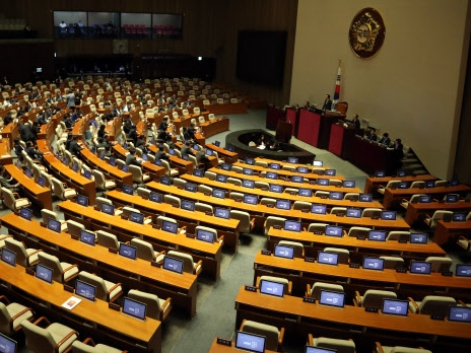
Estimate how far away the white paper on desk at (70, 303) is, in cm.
568.8
